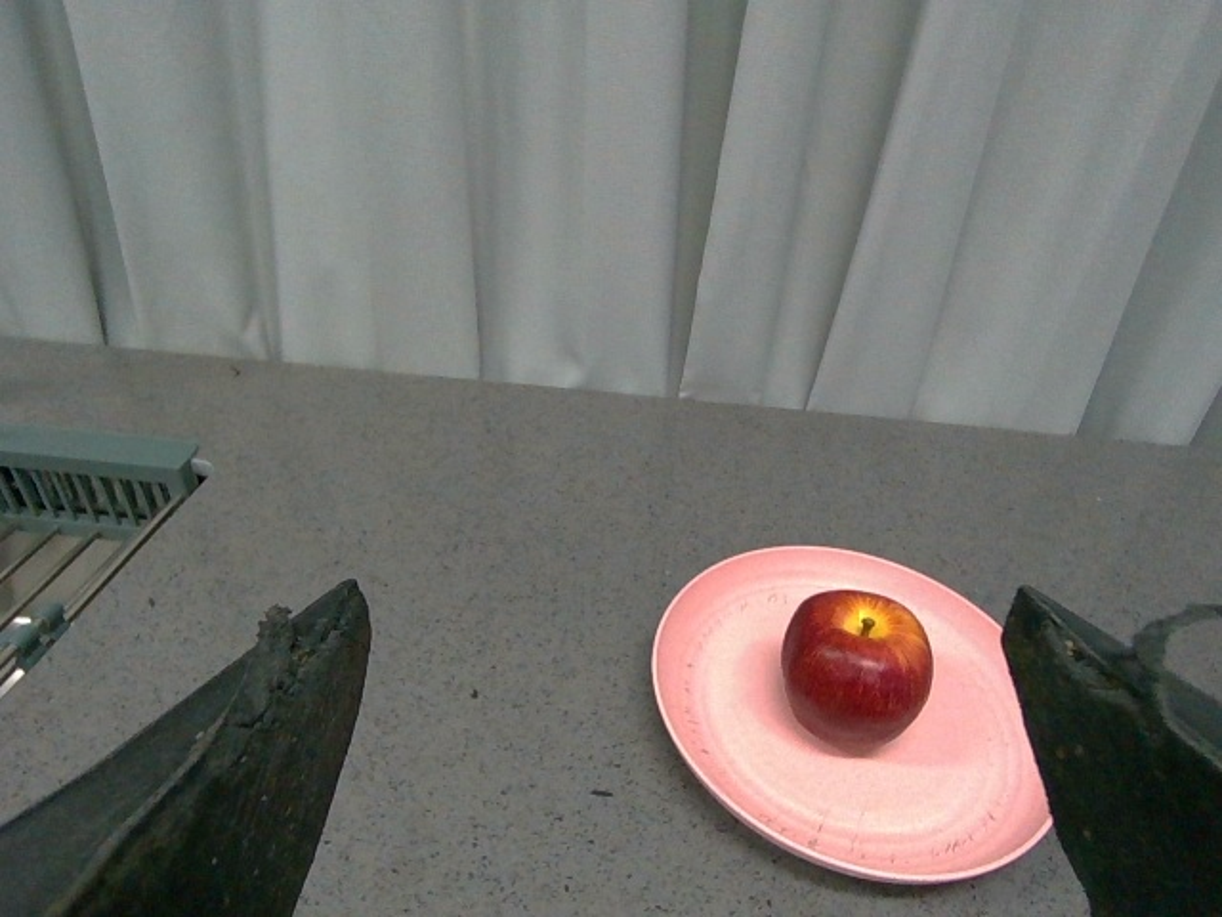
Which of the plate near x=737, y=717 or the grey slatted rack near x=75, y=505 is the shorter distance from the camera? the plate
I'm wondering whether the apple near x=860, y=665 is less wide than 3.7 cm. no
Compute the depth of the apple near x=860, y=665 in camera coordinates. 38 cm
